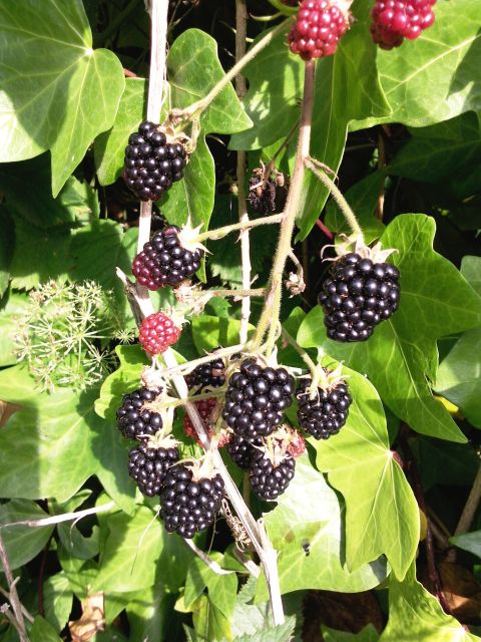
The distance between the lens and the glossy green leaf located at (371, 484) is 9.5 in.
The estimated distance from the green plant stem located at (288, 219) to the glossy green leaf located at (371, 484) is 3.2 in.
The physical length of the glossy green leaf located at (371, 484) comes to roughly 2.3 in.
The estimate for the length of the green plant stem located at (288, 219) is 2.7 in.
